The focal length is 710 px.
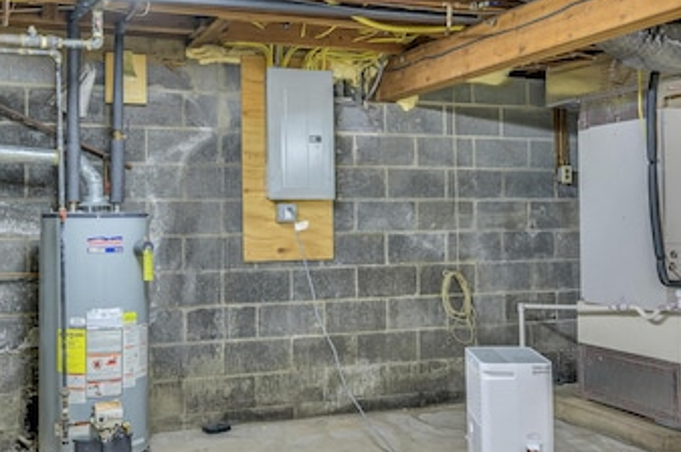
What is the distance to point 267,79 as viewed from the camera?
13.3ft

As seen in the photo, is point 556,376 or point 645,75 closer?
point 645,75

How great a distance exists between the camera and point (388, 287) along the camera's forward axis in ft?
14.8

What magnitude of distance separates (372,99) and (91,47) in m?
1.80

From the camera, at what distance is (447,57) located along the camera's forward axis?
386cm

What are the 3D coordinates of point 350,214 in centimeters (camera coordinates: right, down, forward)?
(5, -7, 440)

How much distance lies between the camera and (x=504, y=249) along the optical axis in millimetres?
4845

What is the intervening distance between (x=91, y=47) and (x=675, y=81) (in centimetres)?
308

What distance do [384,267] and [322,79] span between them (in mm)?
1221

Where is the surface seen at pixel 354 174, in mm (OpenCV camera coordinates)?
(78, -319, 4421)

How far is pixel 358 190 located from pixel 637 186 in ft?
5.04

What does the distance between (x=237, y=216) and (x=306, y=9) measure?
4.50ft

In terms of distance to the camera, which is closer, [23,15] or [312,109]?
[23,15]

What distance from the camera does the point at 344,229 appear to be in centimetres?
438

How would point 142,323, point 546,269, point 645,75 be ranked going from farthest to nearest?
point 546,269 > point 645,75 > point 142,323

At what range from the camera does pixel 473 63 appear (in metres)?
3.67

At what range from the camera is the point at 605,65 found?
4323 mm

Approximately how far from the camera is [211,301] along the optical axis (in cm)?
405

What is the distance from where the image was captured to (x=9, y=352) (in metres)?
3.59

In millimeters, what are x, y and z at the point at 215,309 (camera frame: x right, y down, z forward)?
(-723, 480, 4056)

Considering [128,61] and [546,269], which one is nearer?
[128,61]

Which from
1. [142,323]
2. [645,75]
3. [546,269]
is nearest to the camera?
[142,323]

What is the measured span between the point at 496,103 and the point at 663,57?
132 cm
